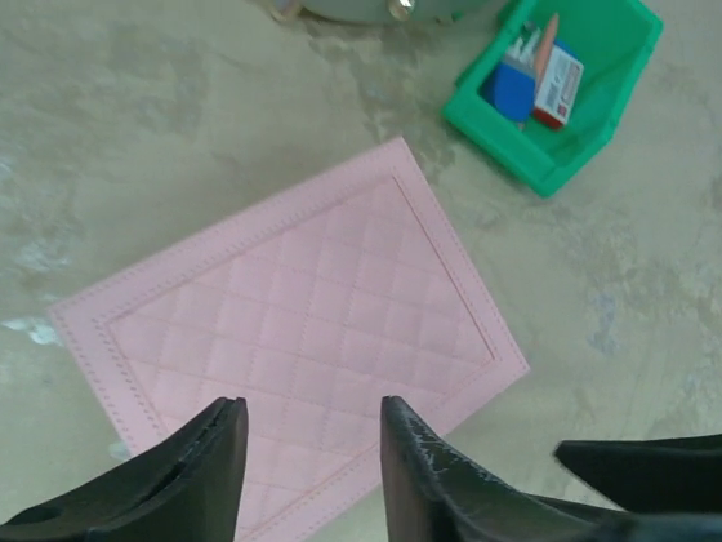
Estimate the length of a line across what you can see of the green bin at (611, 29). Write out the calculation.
Real span ≈ 12.1 cm
Opposite edges: (497, 37), (619, 117)
Apparent span = √((619 - 497)² + (117 - 37)²) = 146 px
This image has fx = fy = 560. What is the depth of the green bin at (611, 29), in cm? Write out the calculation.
Depth = focal length · real span / apparent span = 560 · 12.1 / 146 = 46.4 cm
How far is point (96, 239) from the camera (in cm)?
37.9
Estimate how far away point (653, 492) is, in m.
0.243
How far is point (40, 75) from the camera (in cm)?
38.1
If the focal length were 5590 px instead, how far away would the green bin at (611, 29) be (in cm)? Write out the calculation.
Depth = focal length · real span / apparent span = 5590 · 12.1 / 146 = 463.3 cm
